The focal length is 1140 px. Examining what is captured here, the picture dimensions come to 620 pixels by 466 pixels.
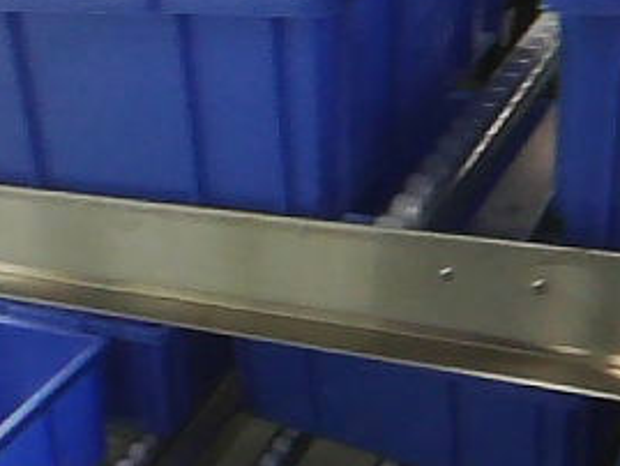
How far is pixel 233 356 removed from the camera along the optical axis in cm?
169.5

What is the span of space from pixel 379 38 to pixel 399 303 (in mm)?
194

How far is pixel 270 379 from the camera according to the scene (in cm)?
162.2

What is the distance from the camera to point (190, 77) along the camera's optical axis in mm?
776

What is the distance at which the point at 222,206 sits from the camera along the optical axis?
0.806m

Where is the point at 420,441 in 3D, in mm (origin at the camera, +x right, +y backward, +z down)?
(134, -1400, 255)

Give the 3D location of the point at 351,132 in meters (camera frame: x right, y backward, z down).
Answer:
(0.028, -0.804, -0.069)

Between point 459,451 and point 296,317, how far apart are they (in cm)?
56.2

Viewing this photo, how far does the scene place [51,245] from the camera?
85.3 cm

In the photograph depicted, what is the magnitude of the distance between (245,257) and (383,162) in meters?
0.133

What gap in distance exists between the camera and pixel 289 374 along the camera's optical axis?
1.574 m

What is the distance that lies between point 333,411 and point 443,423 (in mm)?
241

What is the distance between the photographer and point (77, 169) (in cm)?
82.1

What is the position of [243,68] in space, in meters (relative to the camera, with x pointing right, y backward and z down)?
(-0.045, -0.762, -0.109)

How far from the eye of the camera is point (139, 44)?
2.512 feet

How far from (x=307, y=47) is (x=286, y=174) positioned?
0.085 m

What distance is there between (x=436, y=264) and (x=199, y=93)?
19.7cm

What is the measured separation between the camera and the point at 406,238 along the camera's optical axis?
0.763 m
